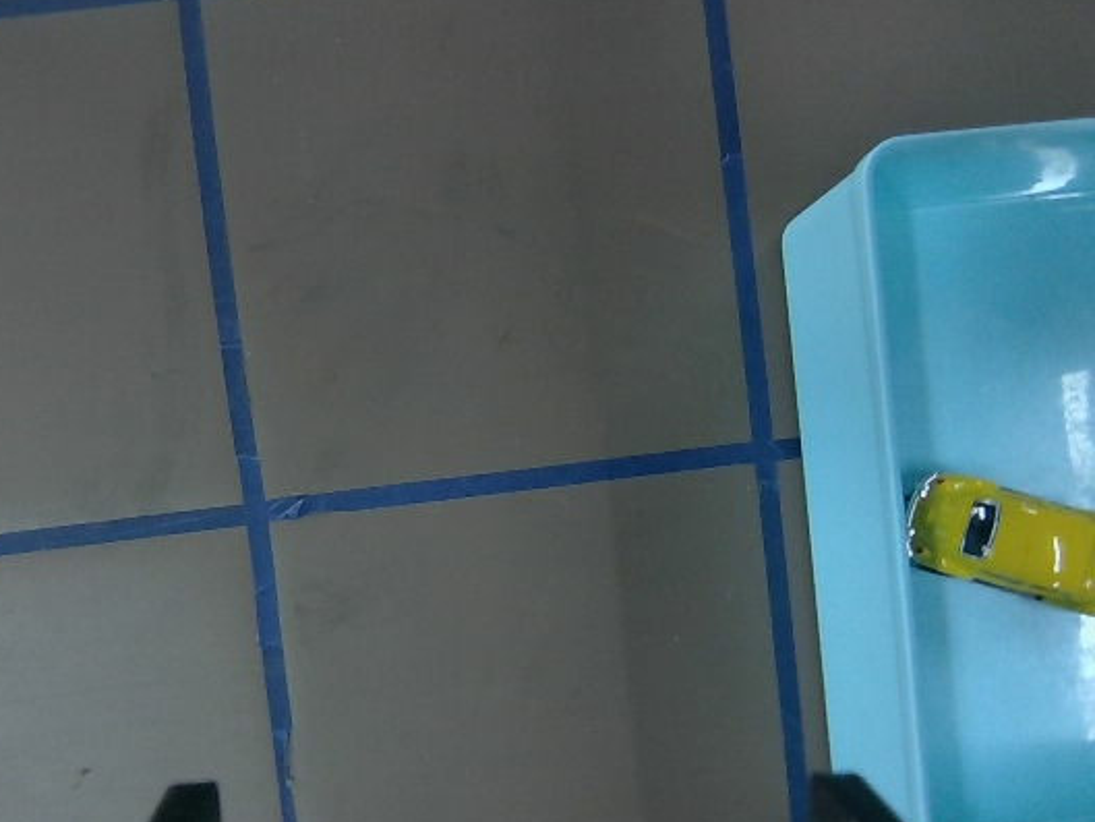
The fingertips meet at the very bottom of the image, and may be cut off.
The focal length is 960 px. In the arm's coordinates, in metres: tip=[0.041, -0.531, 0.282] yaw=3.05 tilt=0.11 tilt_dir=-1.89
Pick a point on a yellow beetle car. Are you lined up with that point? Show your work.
Yellow beetle car: pixel (973, 529)
Spot straight below the gripper: (451, 585)
Offset right in the image ≈ 0.226 m
Offset up in the image ≈ 0.025 m
Image right, in the arm's axes = (cos(yaw), sin(yaw)) = (cos(3.05), sin(3.05)) = (-0.996, 0.091)
Image up, in the arm's axes = (-sin(yaw), cos(yaw)) = (-0.091, -0.996)
Move = offset right × image right + offset up × image up = 0.226 × (-0.996, 0.091) + 0.025 × (-0.091, -0.996) = (-0.227, -0.004) m
New position = tip + move = (0.041, -0.531) + (-0.227, -0.004) = (-0.186, -0.535) m
Distance to move = √((-0.227)² + (-0.004)²) = 0.227 m
Lined up (within 0.02 m)? 0.227 ≥ 0.02, so no
